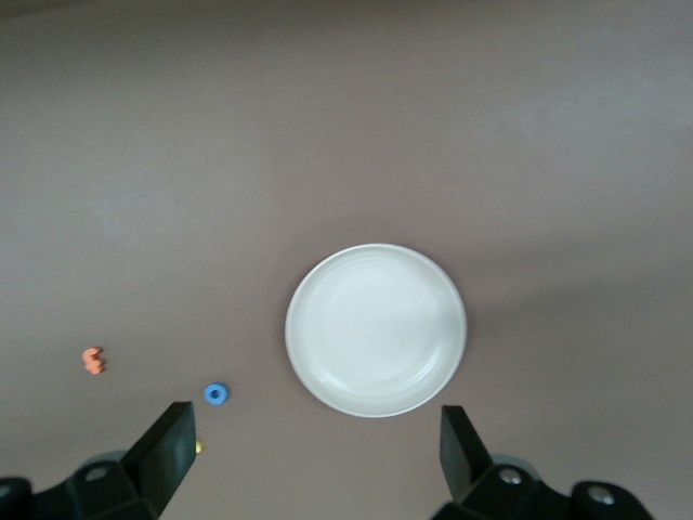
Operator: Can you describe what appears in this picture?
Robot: Dark gripper fingers reach in from the bottom edge over a plain greyish-brown surface holding a white plate and a few small colourful objects.
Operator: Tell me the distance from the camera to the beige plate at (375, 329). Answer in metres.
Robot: It's roughly 0.485 meters from the lens.
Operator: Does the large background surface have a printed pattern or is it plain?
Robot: It is plain, with only soft shadows and shading across it.
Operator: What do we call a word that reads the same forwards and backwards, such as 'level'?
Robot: It is called a palindrome.
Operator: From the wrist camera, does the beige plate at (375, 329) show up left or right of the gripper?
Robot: Looks like right.
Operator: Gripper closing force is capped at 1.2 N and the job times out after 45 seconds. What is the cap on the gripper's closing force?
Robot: 1.2 N
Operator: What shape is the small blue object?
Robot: It is a small round ring with a hole in the middle.
